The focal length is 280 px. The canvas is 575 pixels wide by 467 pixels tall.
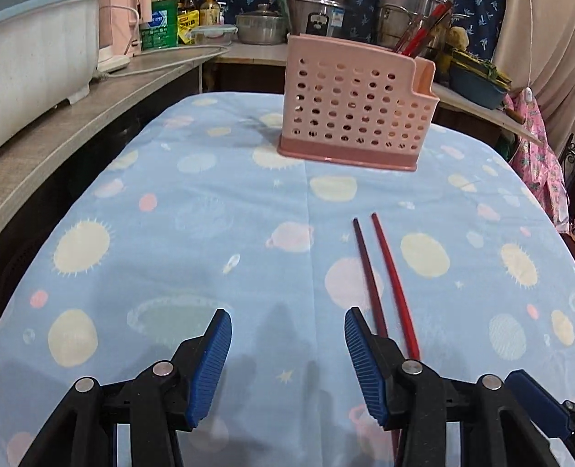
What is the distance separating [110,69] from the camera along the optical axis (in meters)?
0.415

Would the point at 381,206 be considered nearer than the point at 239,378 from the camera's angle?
No

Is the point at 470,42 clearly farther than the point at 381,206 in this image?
Yes

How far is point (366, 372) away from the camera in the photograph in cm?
8.6

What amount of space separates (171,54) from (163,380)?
0.709 meters

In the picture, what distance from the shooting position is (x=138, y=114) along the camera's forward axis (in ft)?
1.683

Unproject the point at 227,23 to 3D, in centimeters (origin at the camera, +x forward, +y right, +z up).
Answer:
(103.3, -28.4, 99.3)

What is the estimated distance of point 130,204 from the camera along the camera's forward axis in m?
0.247

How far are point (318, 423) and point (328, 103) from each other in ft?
0.962

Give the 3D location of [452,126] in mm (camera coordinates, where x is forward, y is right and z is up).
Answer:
(775, 555, 364)

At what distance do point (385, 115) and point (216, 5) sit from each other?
3.375ft

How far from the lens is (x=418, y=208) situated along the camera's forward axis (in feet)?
0.924

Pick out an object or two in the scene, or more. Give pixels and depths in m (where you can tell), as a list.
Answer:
- wooden counter (35, 163)
- dark chopstick (366, 264): 0.220 m

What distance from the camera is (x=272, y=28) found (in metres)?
0.770

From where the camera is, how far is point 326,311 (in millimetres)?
190

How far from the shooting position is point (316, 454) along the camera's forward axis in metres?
0.121

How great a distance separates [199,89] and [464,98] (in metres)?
0.818

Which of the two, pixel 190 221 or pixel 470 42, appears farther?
pixel 470 42
